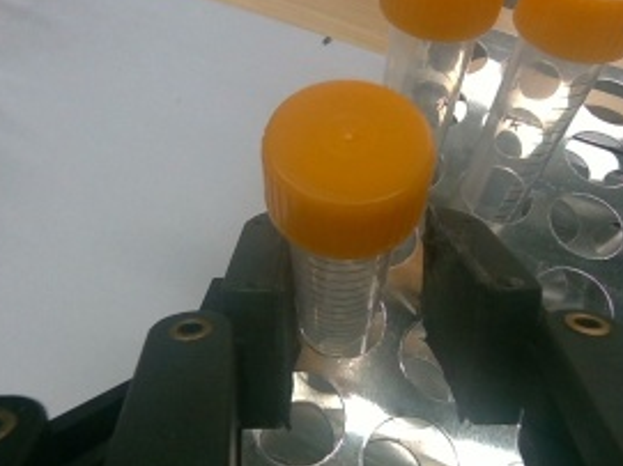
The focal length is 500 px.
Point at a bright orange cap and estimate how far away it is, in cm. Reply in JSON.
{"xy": [350, 157], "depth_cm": 5.1}
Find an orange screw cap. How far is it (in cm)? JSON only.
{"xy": [444, 10], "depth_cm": 7.8}
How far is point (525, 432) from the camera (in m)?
0.075
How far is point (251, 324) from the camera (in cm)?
7.2
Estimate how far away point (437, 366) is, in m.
0.104
